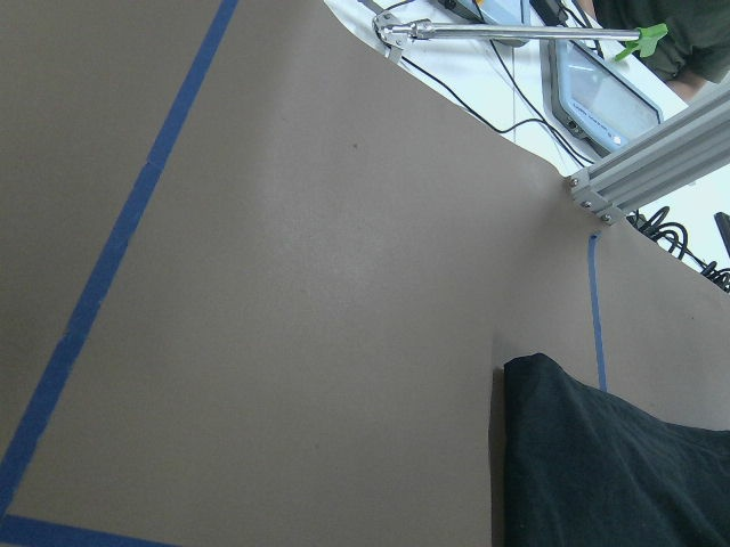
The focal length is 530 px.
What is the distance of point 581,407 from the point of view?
0.383 meters

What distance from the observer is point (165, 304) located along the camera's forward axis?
0.275 metres

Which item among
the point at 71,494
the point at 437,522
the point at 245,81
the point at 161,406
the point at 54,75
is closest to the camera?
the point at 71,494

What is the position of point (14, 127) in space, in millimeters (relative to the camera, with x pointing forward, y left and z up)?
(266, 177, 75)

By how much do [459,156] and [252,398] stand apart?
11.43 inches

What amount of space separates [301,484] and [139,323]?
118 millimetres

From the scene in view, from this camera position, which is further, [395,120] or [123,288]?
[395,120]

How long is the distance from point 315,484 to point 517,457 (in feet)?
0.481

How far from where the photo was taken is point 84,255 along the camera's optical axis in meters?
0.261

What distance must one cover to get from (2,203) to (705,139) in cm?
51.9

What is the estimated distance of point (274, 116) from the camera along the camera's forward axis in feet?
1.199

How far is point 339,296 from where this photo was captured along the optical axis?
1.112 ft

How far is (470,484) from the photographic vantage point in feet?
1.120

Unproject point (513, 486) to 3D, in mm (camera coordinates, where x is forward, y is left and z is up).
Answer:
(349, -97, -138)

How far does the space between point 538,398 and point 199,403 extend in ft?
0.764

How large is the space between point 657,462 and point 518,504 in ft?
0.523

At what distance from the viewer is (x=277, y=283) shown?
317 mm

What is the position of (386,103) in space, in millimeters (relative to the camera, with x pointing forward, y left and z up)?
(439, -17, 144)

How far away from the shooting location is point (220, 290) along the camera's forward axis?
295 mm

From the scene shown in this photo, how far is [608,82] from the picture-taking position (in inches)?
37.53

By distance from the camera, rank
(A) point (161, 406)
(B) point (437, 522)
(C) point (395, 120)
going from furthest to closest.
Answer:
1. (C) point (395, 120)
2. (B) point (437, 522)
3. (A) point (161, 406)

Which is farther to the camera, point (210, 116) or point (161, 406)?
point (210, 116)

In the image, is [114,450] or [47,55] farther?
[47,55]
